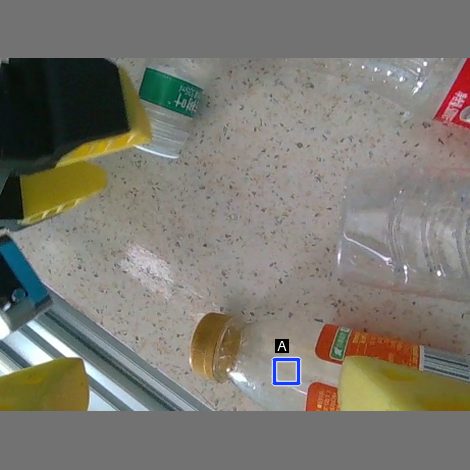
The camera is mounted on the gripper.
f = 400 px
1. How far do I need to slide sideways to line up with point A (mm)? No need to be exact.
right by 40
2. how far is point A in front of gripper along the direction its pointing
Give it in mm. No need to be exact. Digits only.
84
